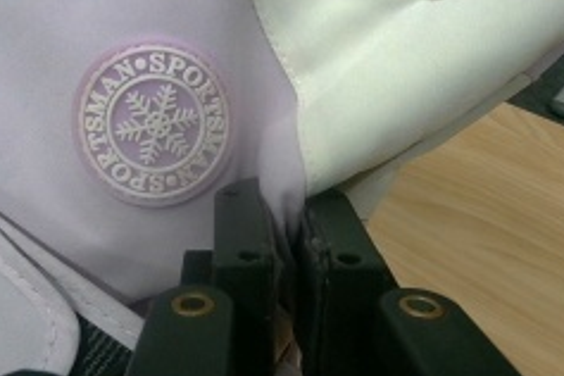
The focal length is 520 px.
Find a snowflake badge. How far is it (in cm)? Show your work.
Location: (153, 110)
Opposite edges: (153, 46), (153, 203)
Size in the image = 203 - 46 = 157 px
Actual size ≈ 2.9 cm
Distance from the camera = focal length * actual size / size in the image = 520 * 2.9 / 157 = 9.6 cm
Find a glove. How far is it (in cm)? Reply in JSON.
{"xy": [174, 55], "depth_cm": 9.2}
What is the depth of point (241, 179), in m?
0.104
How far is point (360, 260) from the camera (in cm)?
8.0
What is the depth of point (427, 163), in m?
0.370
